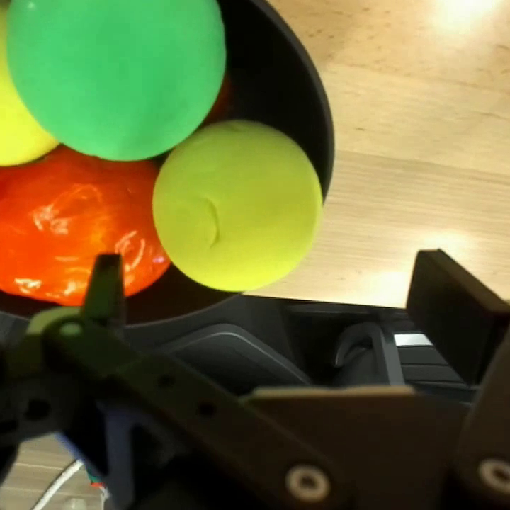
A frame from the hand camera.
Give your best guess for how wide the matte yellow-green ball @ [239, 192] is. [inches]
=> I'd put it at 2.3 inches.
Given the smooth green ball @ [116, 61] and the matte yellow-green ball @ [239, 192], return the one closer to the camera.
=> The smooth green ball is nearer.
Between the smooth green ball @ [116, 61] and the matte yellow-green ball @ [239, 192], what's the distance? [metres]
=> Roughly 0.056 metres in a straight line.
